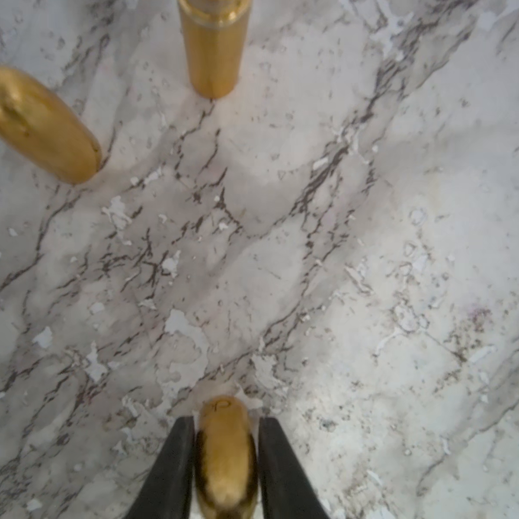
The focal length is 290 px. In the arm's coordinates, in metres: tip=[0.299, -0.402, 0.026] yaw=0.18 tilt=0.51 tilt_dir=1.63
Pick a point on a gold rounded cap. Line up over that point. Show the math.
Gold rounded cap: pixel (224, 454)
Spot straight below the gripper: (224, 429)
Error right in the image ≈ -0.001 m
Error up in the image ≈ 0.001 m
Image right, in the arm's axes = (cos(yaw), sin(yaw)) = (cos(0.18), sin(0.18)) = (0.984, 0.179)
Image up, in the arm's axes = (-sin(yaw), cos(yaw)) = (-0.179, 0.984)
Move = error right × image right + error up × image up = -0.001 × (0.984, 0.179) + 0.001 × (-0.179, 0.984) = (-0.001, 0.001) m
New position = tip + move = (0.299, -0.402) + (-0.001, 0.001) = (0.298, -0.401) m
Length of the move = √((-0.001)² + 0.001²) = 0.001 m
Lined up to begin with (within 0.02 m)? 0.001 < 0.02, so yes
